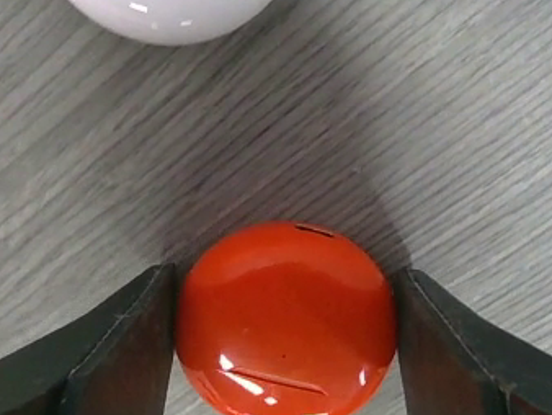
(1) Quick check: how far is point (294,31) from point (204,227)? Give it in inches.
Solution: 1.9 inches.
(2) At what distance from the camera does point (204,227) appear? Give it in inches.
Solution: 5.8 inches.
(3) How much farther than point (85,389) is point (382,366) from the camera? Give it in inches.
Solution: 2.0 inches.
